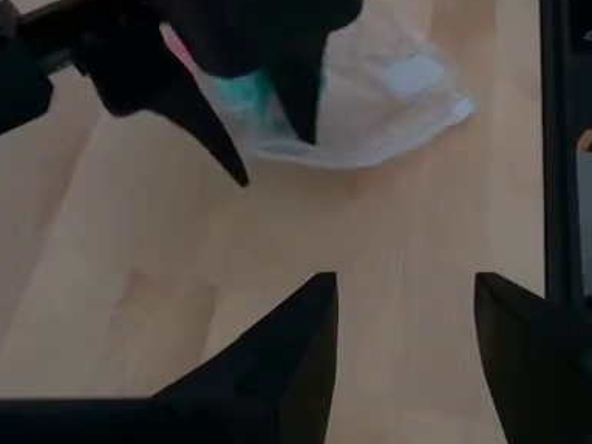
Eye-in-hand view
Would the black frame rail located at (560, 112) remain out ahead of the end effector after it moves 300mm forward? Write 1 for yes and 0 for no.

0

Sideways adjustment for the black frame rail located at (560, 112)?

Right: 11.5cm

